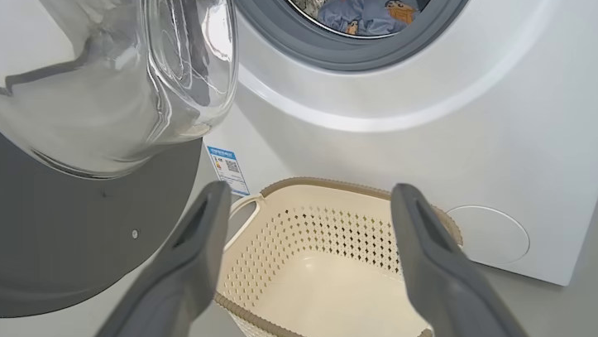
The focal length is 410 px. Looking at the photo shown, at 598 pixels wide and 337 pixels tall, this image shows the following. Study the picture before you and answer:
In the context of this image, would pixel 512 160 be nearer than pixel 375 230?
Yes

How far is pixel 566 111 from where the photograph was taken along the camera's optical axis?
35.4 cm

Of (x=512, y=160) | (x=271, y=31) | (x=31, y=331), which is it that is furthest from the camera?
(x=31, y=331)

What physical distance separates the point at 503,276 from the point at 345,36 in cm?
36.0

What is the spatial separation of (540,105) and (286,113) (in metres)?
0.29

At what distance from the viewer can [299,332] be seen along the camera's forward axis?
528mm

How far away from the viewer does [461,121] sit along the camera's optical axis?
414 millimetres

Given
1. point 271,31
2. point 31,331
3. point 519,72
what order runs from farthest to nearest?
point 31,331 → point 271,31 → point 519,72

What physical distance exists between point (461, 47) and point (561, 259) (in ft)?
0.88

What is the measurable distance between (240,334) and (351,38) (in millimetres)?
399

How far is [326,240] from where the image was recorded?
0.60 m

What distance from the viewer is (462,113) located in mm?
406

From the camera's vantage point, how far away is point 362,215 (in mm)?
542

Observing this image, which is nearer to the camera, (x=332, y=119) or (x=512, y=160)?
(x=512, y=160)

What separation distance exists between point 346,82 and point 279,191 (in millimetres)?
179

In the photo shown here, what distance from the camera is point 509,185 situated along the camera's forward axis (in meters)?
0.43

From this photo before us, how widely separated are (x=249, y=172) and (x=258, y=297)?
0.660ft

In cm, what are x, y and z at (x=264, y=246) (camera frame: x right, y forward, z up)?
(-4.6, 56.2, -10.4)

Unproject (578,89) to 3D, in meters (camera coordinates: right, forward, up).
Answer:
(0.238, 0.337, 0.067)

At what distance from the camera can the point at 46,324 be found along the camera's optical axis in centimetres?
61.5

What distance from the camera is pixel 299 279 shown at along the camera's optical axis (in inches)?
23.36

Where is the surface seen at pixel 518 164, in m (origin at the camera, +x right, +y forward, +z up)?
(0.223, 0.413, 0.004)

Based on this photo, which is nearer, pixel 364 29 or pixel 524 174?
pixel 524 174
